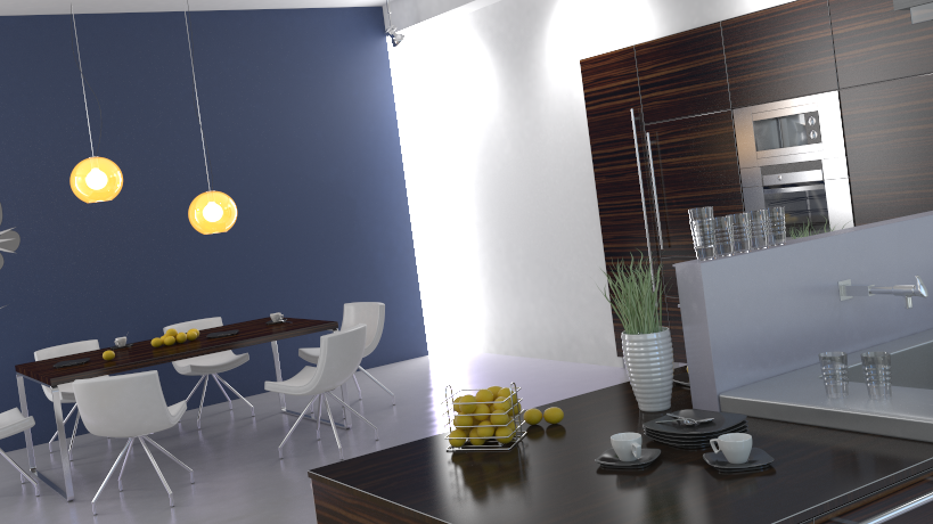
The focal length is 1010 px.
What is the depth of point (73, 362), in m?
6.82
